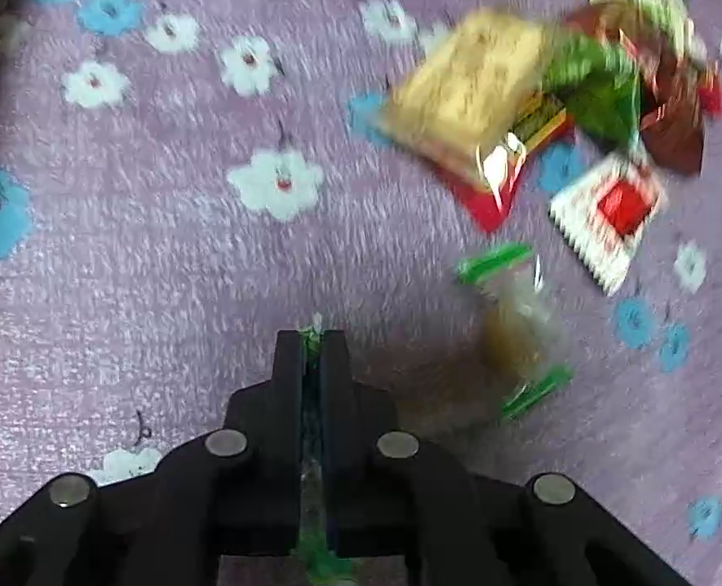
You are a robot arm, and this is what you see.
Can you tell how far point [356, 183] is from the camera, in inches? From the viewpoint of this photo, point [356, 183] is 5.8 in away.
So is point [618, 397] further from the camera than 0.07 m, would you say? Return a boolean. True
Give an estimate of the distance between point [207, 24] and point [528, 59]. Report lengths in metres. As the crow flies, point [207, 24] to point [528, 59] is 0.109 m.
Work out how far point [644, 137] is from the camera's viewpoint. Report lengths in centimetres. From where the picture was taken, point [644, 137] is about 18.7 cm away.
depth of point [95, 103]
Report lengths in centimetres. Looking through the camera, point [95, 103] is about 12.6 cm away.
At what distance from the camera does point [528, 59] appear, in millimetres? From the lens, point [528, 59] is about 151 mm away.
